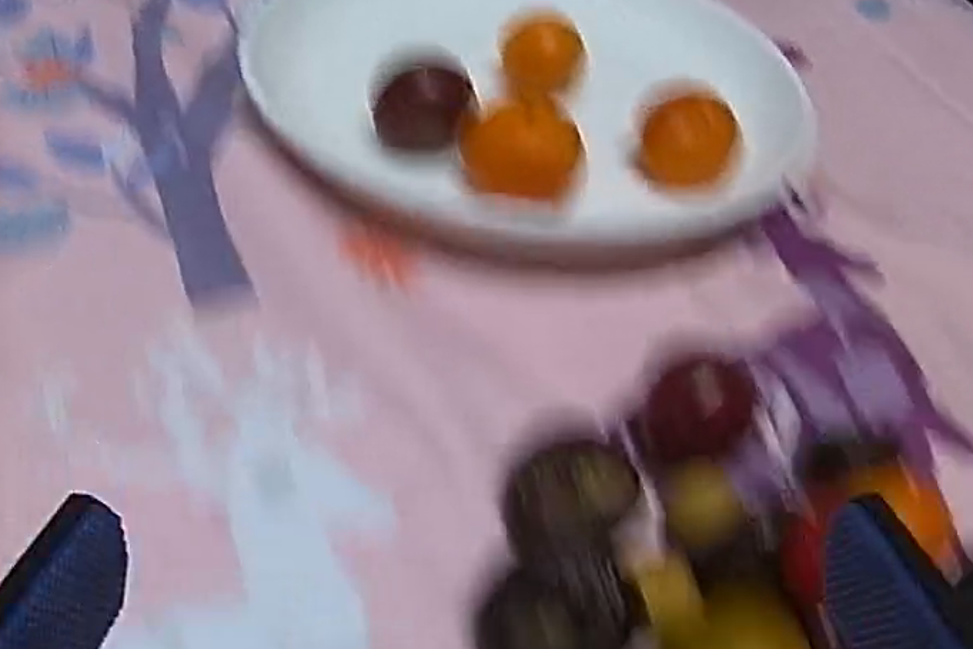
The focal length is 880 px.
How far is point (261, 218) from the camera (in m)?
0.321
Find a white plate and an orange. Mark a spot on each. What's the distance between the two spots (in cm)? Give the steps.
White plate: at (337, 23), depth ≈ 41.6 cm
Orange: at (685, 133), depth ≈ 34.2 cm
Difference in the image plane ≈ 16.5 cm
Depth difference = 41.6 − 34.2 = 7.4 cm
Straight-line distance = √(difference in the image plane² + depth difference²) = √(16.5² + 7.4²) = 18.1 cm
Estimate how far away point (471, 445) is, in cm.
26.3
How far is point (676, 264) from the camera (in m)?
0.333
